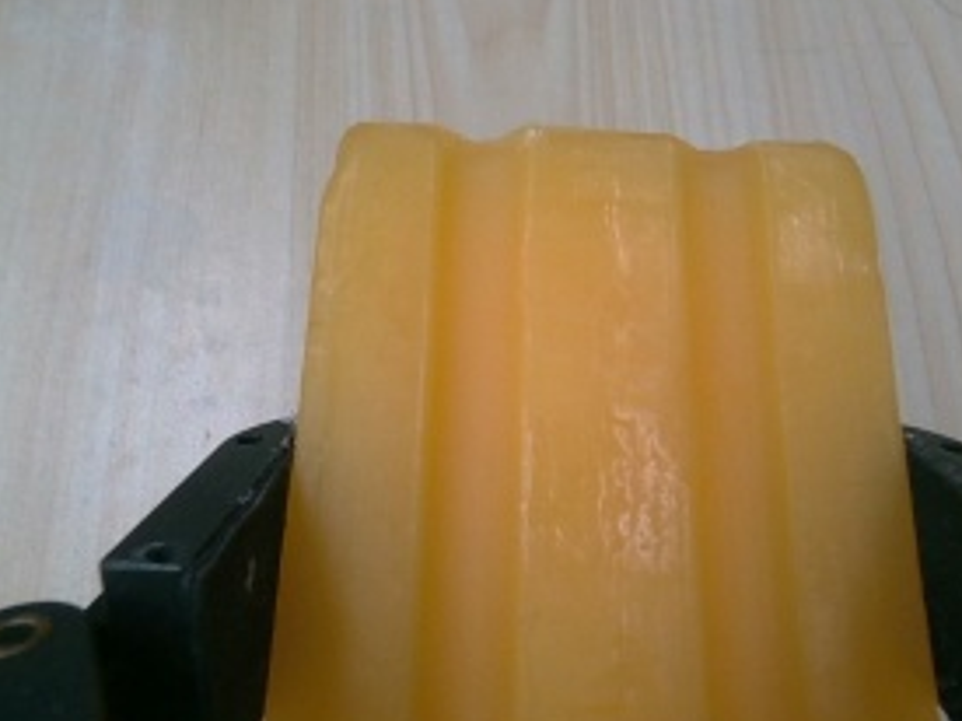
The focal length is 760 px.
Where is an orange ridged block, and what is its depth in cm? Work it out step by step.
Position in the image: (603, 621)
Edges: (295, 476), (904, 476)
Span in pixels = 904 - 295 = 609 px
Physical span ~ 6.5 cm
Depth = focal length * physical span / span in pixels = 760 * 6.5 / 609 = 8.1 cm
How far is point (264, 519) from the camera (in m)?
0.076
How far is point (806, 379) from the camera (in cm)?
8.3
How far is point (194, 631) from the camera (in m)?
0.064
